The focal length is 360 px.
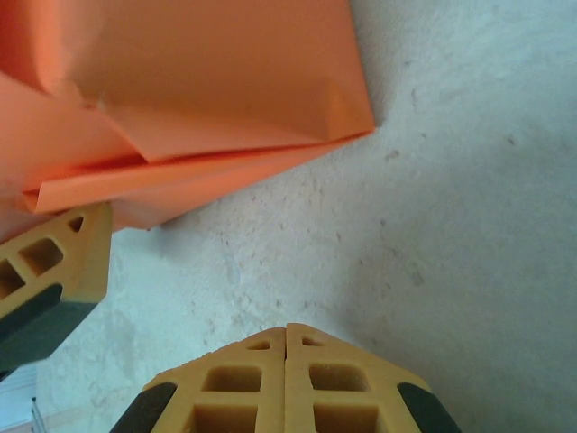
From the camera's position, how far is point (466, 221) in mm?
76

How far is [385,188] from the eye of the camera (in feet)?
0.30

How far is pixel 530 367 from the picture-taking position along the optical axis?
0.07m

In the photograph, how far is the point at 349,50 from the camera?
0.09 m

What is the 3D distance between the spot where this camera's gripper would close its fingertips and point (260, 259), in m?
0.04

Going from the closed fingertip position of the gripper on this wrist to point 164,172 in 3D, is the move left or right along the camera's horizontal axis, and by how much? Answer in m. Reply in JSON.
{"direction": "left", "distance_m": 0.033}

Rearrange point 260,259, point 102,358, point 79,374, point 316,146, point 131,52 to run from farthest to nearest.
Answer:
point 79,374 > point 102,358 > point 260,259 > point 316,146 > point 131,52

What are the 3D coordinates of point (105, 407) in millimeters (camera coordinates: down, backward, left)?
(152, -277, 143)

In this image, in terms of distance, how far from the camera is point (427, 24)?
8.3cm

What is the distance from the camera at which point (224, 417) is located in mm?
60

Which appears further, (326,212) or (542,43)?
(326,212)

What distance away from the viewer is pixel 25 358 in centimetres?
11.7

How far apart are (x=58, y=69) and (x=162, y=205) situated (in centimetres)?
8.2

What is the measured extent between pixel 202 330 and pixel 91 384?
21.9 cm

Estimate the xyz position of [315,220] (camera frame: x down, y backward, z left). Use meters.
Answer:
(0.002, -0.110, -0.009)

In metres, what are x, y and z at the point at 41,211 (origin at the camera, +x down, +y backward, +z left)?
(-0.001, -0.113, 0.079)

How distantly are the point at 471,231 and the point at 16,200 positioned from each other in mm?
127

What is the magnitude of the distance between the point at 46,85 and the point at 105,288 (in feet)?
0.29

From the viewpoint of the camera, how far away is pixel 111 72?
0.214ft

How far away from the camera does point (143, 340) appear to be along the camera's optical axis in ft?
0.71

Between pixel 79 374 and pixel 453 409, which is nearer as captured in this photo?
pixel 453 409

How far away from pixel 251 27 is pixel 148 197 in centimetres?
7.5

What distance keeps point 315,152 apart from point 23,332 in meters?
0.10

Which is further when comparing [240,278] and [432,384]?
[240,278]

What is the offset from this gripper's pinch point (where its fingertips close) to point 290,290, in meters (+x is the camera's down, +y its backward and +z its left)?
(-0.009, -0.024, -0.001)

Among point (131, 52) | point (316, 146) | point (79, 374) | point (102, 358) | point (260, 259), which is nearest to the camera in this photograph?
point (131, 52)

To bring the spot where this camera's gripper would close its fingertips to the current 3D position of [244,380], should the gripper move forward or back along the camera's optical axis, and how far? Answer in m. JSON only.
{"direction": "back", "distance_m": 0.021}
